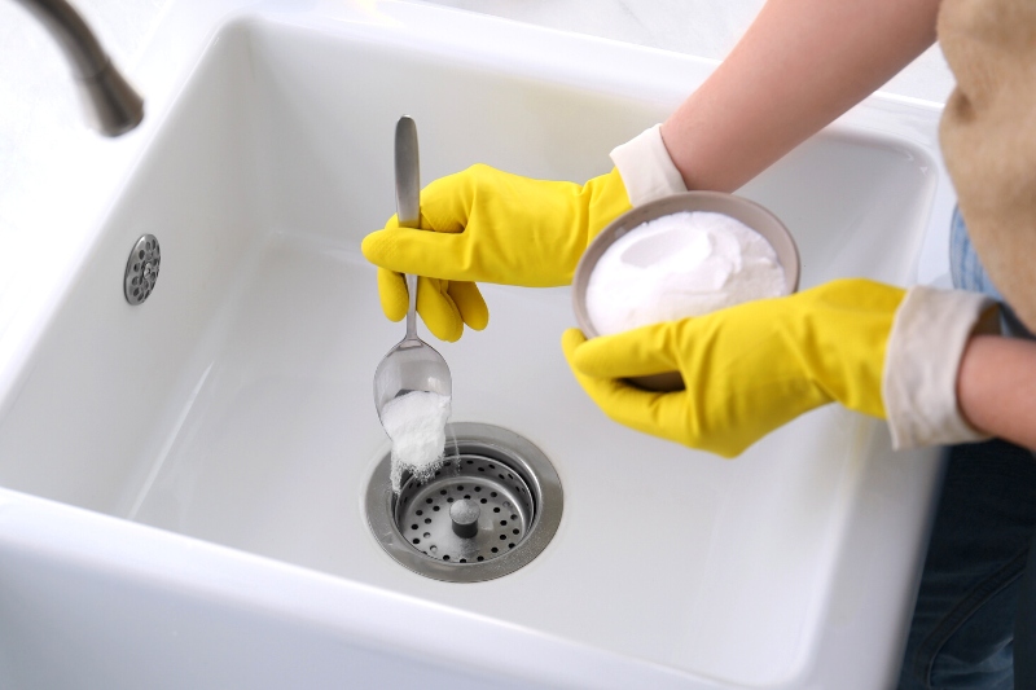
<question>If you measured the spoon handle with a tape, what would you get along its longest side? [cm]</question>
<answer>It comes to about 11.7 cm.</answer>
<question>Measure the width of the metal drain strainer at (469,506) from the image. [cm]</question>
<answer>Around 11.4 cm, I'd say.</answer>
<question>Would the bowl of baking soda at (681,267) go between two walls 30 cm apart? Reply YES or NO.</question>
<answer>YES</answer>
